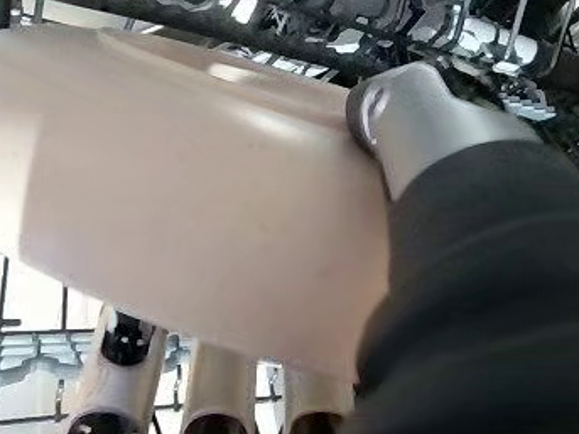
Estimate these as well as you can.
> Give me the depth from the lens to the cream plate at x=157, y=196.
approximately 9.2 cm
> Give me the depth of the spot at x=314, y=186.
approximately 9.2 cm
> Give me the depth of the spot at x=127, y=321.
approximately 10.7 cm
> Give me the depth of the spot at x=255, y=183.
approximately 9.1 cm
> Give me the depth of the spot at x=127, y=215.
approximately 9.3 cm
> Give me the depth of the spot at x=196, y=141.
approximately 9.2 cm
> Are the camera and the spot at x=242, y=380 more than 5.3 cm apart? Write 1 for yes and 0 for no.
1
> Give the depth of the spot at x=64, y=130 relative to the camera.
approximately 9.4 cm
